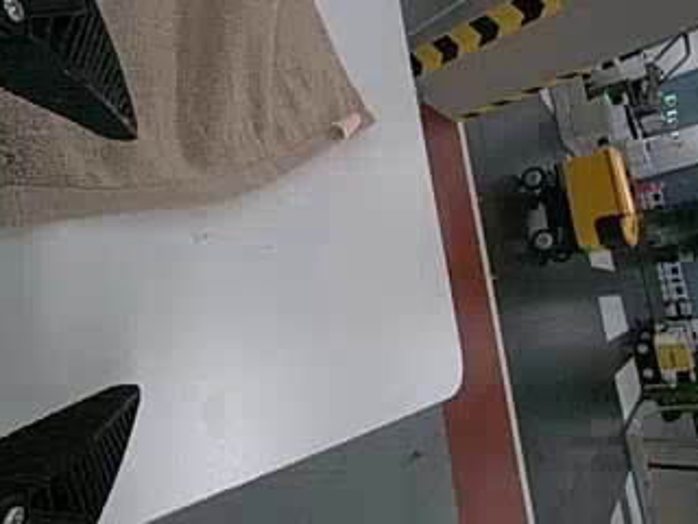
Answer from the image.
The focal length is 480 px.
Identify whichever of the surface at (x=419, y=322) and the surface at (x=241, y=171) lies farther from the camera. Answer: the surface at (x=419, y=322)
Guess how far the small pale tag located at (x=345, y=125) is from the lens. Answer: about 39cm
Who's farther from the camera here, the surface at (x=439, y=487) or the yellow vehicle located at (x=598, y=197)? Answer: the yellow vehicle located at (x=598, y=197)
